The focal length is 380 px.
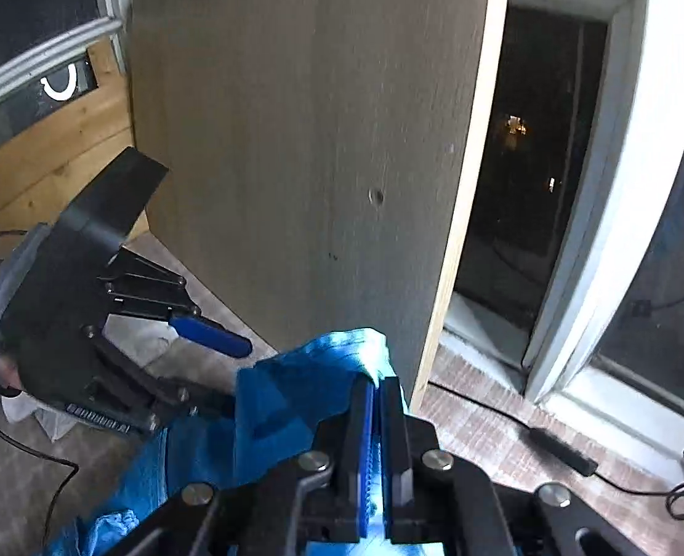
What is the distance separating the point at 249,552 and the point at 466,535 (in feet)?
0.120

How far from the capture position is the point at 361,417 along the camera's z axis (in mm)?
94

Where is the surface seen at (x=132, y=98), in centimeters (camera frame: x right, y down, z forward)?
(-32.6, -27.3, 46.9)

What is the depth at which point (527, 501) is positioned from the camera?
0.062 metres

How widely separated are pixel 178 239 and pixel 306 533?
470mm

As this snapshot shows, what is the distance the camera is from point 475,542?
48mm

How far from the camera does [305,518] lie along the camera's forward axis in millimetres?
63

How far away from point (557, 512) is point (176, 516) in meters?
0.074

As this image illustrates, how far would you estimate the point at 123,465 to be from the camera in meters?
0.286

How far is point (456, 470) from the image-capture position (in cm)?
6.9

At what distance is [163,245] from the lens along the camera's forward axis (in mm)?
518

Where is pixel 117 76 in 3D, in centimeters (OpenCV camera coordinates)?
(-35.5, -31.1, 45.2)

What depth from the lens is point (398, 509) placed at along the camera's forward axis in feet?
0.212

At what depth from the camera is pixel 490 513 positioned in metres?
0.055

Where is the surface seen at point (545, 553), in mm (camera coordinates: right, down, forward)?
(36, 50, 48)

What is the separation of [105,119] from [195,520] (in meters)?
0.614
